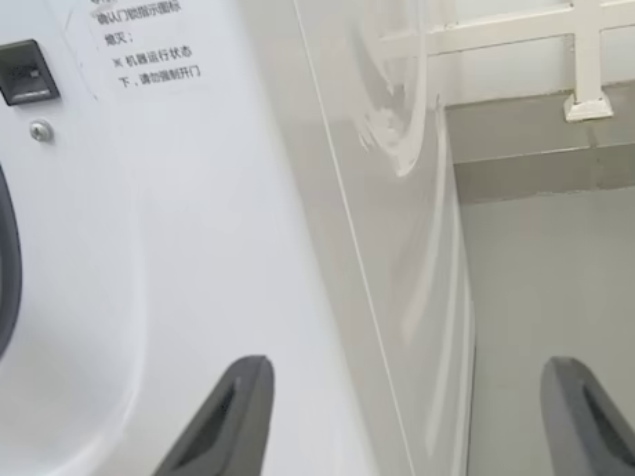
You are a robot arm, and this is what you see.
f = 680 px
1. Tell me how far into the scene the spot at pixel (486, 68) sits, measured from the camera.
roughly 1239 millimetres
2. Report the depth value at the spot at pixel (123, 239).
roughly 302 millimetres
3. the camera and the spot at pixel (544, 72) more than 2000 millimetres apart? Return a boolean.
false
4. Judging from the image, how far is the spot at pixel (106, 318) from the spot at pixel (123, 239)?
roughly 49 millimetres
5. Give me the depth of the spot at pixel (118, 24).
roughly 237 millimetres
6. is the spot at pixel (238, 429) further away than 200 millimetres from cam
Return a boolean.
false
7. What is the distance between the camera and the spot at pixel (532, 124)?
roughly 1163 millimetres
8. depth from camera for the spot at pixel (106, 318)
roughly 330 millimetres
